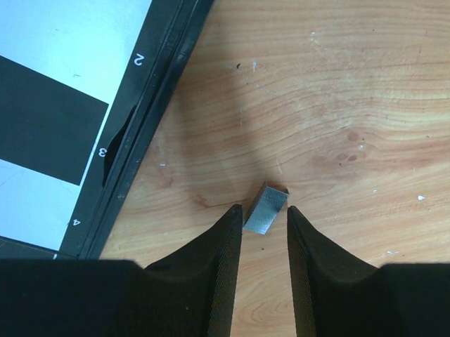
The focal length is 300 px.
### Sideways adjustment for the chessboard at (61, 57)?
I need to move sideways to line up with the chessboard at (61, 57), and the move is 0.061 m to the left.

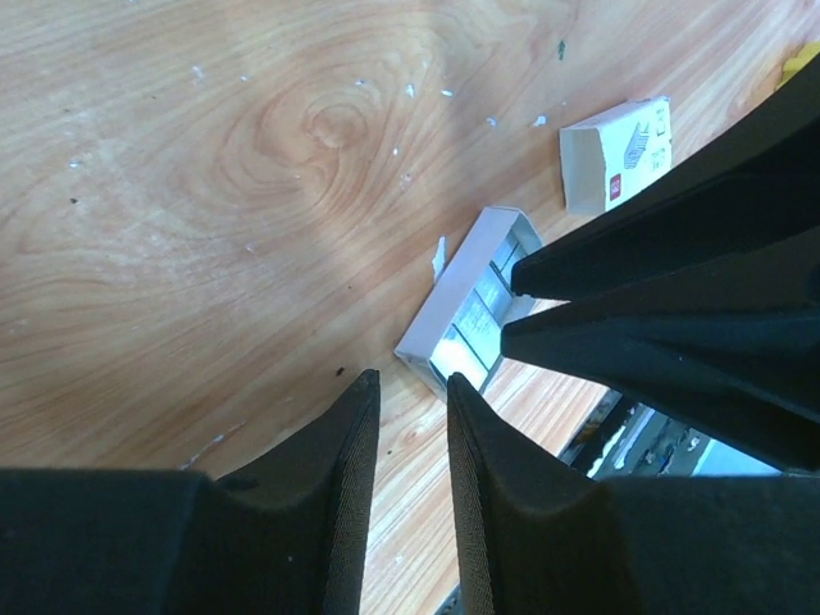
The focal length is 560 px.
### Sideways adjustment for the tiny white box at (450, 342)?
I need to move sideways to line up with the tiny white box at (450, 342), and the move is 0.011 m to the right.

